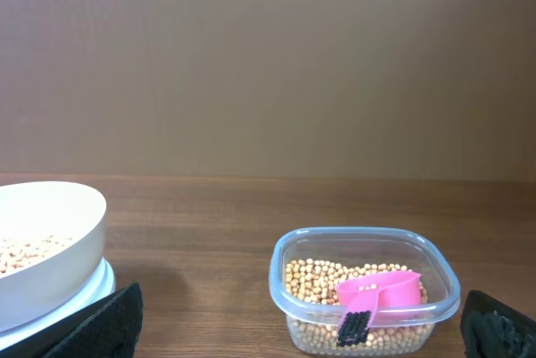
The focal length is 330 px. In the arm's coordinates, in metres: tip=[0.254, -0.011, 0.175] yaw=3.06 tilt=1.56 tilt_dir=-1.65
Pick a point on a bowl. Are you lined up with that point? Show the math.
Bowl: at (39, 209)
Where the gripper would land if lowered straight down: below the image
Offset right in the image ≈ -0.277 m
Offset up in the image ≈ 0.229 m
Image right, in the arm's axes = (cos(yaw), sin(yaw)) = (cos(3.06), sin(3.06)) = (-0.997, 0.082)
Image up, in the arm's axes = (-sin(yaw), cos(yaw)) = (-0.082, -0.997)
Move = offset right * image right + offset up * image up = -0.277 * (-0.997, 0.082) + 0.229 * (-0.082, -0.997) = (0.257, -0.251) m
Goal = tip + move = (0.254, -0.011) + (0.257, -0.251) = (0.511, -0.262) m
Distance to move = sqrt(0.257^2 + (-0.251)^2) = 0.359 m
Lined up (within 0.02 m)? 0.359 >= 0.02, so no
